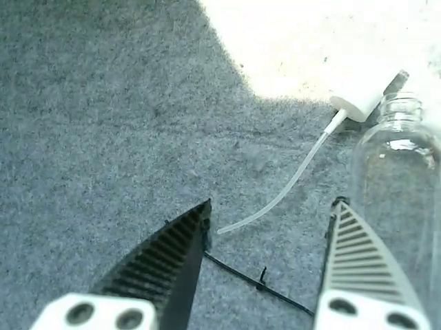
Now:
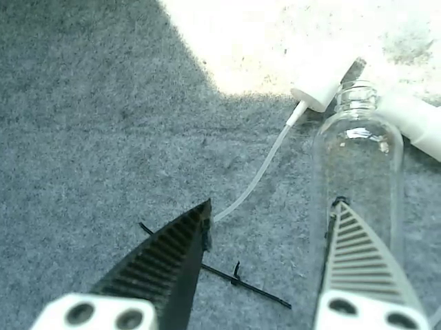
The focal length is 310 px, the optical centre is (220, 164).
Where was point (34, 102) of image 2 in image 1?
[67, 95]
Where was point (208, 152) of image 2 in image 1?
[240, 154]
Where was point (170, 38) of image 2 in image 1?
[208, 40]
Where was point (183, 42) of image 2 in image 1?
[221, 44]
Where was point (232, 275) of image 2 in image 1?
[258, 280]
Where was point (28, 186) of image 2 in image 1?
[56, 176]
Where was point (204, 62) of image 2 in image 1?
[242, 66]
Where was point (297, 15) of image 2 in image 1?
[340, 24]
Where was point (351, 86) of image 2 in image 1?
[394, 97]
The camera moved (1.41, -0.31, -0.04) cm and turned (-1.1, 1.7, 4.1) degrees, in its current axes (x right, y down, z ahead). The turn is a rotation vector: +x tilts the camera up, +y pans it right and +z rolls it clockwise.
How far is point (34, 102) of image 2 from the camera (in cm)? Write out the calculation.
In image 1: (67, 95)
Lens distortion: small
With the camera's turn undone = (67, 95) rotated by (1.1, -1.7, -4.1) degrees = (50, 99)
Parallax in x = 50 - 34 = 16 px
Pixels from centre = 50 - 220 = -170 px
Depth = (focal length × move right - pixels from centre × move ahead) / parallax = (310 × 1.41 - (-170) × (-0.04)) / 16 = (437.1 - 6.8) / 16 = 430.3 / 16 = 26.9 cm
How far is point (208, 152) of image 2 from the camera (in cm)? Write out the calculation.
In image 1: (240, 154)
Lens distortion: small
With the camera's turn undone = (240, 154) rotated by (1.1, -1.7, -4.1) degrees = (230, 147)
Parallax in x = 230 - 208 = 22 px
Pixels from centre = 230 - 220 = 10 px
Depth = (focal length × move right - pixels from centre × move ahead) / parallax = (310 × 1.41 - 10 × (-0.04)) / 22 = (437.1 - (-0.4)) / 22 = 437.5 / 22 = 19.9 cm
